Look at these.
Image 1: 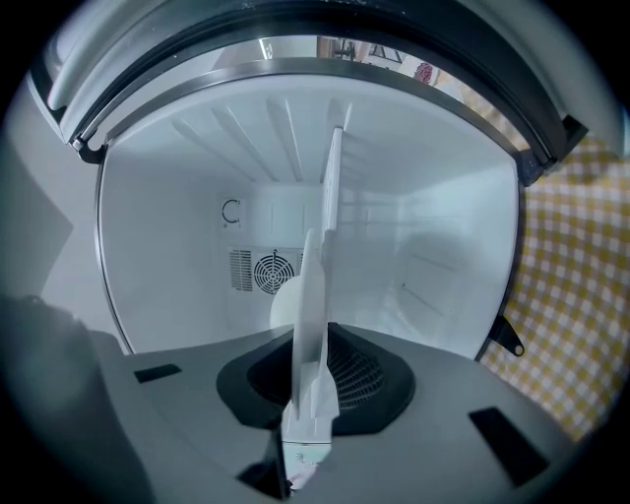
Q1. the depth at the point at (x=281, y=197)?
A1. Maybe 10.1 in.

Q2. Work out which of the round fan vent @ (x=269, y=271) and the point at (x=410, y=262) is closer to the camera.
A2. the point at (x=410, y=262)

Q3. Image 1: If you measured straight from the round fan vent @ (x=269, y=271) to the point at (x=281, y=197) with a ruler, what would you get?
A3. It's about 5.5 in.

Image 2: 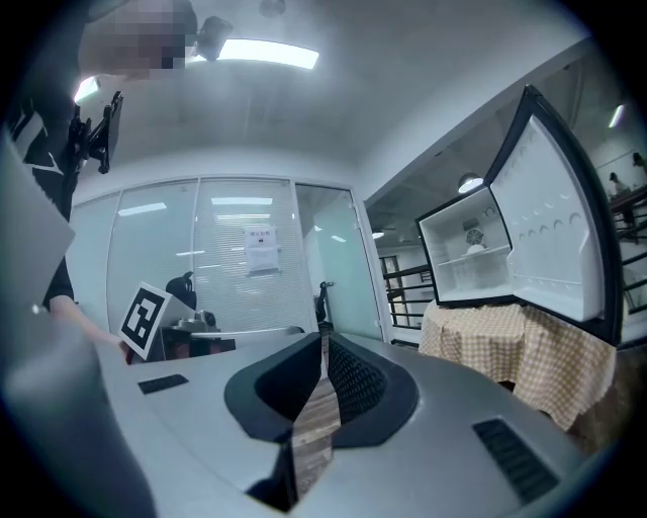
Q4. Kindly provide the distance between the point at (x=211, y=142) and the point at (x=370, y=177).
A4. roughly 89.1 in

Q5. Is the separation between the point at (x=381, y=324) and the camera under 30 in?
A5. no

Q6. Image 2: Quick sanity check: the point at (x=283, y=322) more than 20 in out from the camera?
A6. yes

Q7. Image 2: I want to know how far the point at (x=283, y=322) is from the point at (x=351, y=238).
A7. Just about 55.5 in.

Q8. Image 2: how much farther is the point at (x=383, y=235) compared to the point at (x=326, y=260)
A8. Just about 83.1 in.

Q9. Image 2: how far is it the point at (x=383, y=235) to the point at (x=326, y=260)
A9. That's roughly 111.1 in.

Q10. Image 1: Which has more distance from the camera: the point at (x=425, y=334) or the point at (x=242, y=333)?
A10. The point at (x=242, y=333) is farther.

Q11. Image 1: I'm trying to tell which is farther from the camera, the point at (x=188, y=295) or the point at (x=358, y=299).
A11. It would be the point at (x=358, y=299).

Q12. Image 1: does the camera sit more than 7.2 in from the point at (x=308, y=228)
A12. yes

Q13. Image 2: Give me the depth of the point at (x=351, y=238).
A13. About 84.2 in from the camera.

